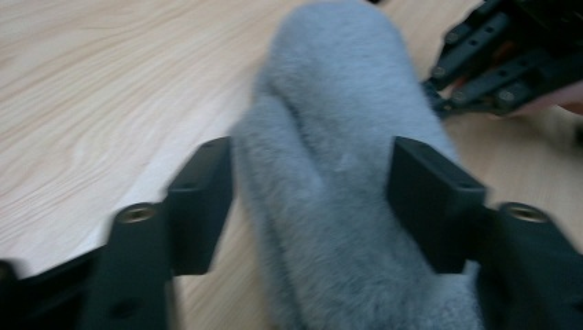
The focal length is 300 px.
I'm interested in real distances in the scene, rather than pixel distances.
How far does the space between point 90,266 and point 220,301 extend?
88 millimetres

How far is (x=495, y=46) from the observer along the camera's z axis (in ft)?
0.562

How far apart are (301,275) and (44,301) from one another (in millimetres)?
78

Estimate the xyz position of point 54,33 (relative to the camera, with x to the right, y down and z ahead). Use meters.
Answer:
(-0.150, -0.083, 0.187)

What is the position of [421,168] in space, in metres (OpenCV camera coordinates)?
(0.036, 0.001, 0.083)

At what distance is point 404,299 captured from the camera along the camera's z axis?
9.7cm

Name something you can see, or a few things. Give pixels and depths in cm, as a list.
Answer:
- mitten (330, 138): 13.4 cm

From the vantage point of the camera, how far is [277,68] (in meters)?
0.163

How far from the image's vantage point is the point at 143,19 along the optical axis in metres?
0.211

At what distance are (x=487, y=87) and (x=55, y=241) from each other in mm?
232

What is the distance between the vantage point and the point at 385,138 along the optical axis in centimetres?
11.9

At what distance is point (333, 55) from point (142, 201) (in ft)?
0.402

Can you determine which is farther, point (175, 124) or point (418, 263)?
point (175, 124)

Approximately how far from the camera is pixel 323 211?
0.396ft

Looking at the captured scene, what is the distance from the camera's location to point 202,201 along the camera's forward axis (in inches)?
2.79

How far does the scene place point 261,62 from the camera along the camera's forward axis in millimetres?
219

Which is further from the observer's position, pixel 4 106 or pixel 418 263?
pixel 4 106

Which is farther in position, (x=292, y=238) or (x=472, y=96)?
(x=472, y=96)
